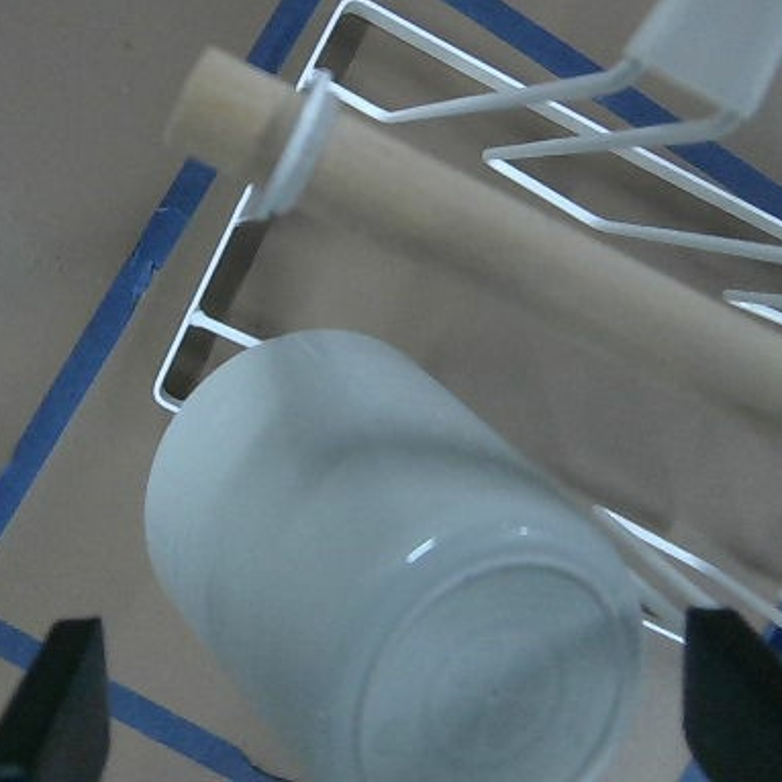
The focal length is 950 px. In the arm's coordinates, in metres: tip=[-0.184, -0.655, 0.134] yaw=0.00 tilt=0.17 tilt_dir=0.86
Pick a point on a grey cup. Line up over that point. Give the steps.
Grey cup: at (397, 578)
Spot straight below the gripper: (388, 633)
Gap right in the picture ≈ -0.004 m
Gap up in the picture ≈ 0.017 m
Picture right, in the arm's axes = (cos(yaw), sin(yaw)) = (cos(0.00), sin(0.00)) = (1.000, 0.000)
Picture up, in the arm's axes = (-sin(yaw), cos(yaw)) = (0.000, 1.000)
Move = gap right × picture right + gap up × picture up = -0.004 × (1.000, 0.000) + 0.017 × (0.000, 1.000) = (-0.004, 0.017) m
Goal = tip + move = (-0.184, -0.655) + (-0.004, 0.017) = (-0.188, -0.638) m
Distance to move = √((-0.004)² + 0.017²) = 0.017 m
Lined up before moving (within 0.02 m)? 0.017 < 0.02, so yes
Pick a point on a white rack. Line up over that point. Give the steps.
White rack: at (721, 5)
Spot straight below the gripper: (388, 633)
Gap right in the picture ≈ 0.043 m
Gap up in the picture ≈ 0.096 m
Picture right, in the arm's axes = (cos(yaw), sin(yaw)) = (cos(0.00), sin(0.00)) = (1.000, 0.000)
Picture up, in the arm's axes = (-sin(yaw), cos(yaw)) = (0.000, 1.000)
Move = gap right × picture right + gap up × picture up = 0.043 × (1.000, 0.000) + 0.096 × (0.000, 1.000) = (0.043, 0.096) m
Goal = tip + move = (-0.184, -0.655) + (0.043, 0.096) = (-0.141, -0.559) m
Distance to move = √(0.043² + 0.096²) = 0.105 m
Lined up before moving (within 0.02 m)? 0.105 ≥ 0.02, so no
